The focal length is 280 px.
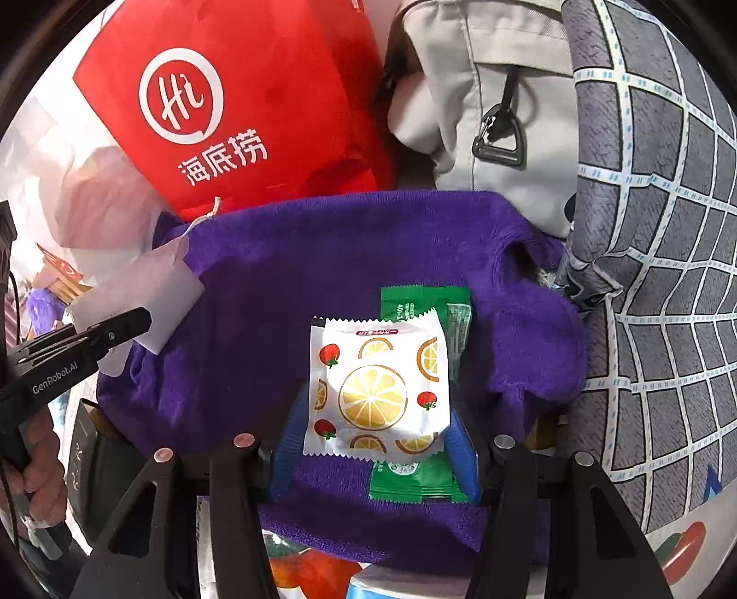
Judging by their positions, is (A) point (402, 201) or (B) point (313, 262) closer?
(A) point (402, 201)

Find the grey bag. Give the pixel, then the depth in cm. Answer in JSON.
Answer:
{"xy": [484, 92], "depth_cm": 11.9}

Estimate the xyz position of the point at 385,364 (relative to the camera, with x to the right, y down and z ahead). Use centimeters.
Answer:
(0.4, 2.0, 10.9)

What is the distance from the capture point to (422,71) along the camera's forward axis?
0.445 ft

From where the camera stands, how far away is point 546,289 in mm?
115

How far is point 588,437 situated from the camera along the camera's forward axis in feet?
0.30

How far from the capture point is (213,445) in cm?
15.2

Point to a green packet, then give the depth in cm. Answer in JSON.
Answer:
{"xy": [415, 479], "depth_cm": 11.6}

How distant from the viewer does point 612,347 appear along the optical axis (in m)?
0.10

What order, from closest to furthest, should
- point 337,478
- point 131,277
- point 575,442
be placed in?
point 575,442 < point 337,478 < point 131,277

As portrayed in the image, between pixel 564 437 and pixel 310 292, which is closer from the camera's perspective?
pixel 564 437

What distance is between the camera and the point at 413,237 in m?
0.18

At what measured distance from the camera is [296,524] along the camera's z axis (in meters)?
0.10

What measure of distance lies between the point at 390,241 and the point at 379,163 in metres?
0.06

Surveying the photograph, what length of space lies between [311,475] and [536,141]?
22.5 cm

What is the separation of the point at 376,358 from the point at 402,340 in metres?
0.01

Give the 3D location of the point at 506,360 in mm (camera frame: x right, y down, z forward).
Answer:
(57, 20, 113)

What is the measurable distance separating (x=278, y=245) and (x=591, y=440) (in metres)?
0.25

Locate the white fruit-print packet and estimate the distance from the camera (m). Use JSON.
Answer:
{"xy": [378, 392], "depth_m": 0.106}

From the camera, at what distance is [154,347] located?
0.19 metres
